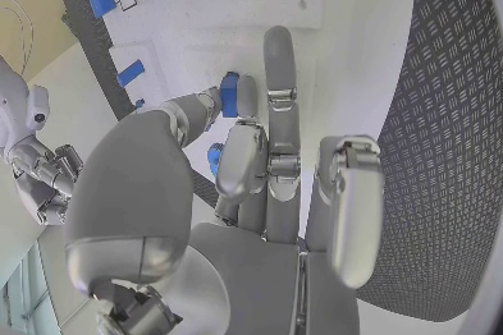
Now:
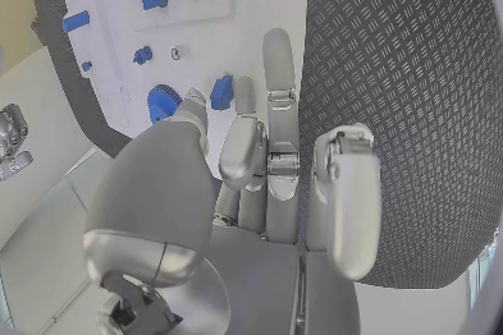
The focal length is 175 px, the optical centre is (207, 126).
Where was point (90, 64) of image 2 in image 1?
[142, 101]
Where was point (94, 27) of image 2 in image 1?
[149, 76]
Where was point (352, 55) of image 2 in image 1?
[395, 182]
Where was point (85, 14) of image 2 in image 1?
[138, 64]
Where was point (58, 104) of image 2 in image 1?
[94, 96]
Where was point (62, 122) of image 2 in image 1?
[99, 112]
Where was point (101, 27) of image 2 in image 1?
[159, 81]
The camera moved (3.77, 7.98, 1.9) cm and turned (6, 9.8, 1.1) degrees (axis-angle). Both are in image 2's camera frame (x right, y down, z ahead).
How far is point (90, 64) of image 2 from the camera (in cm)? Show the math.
Same point in image 1: (142, 101)
Lens distortion: too large to triangulate
Depth by eye ≈ 24.1 cm
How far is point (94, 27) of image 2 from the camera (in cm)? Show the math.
Same point in image 1: (149, 76)
Lens distortion: too large to triangulate
Depth by eye ≈ 19.4 cm
